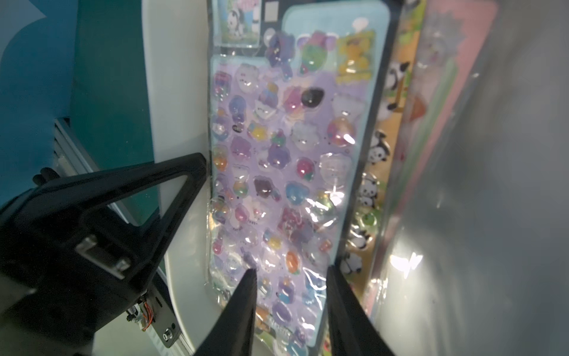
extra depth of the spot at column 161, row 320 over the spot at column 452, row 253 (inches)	6
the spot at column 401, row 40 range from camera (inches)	3
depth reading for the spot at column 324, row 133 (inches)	4
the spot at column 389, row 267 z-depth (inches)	5
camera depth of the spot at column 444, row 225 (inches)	4
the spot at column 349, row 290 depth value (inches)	3
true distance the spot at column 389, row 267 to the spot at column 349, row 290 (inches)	3
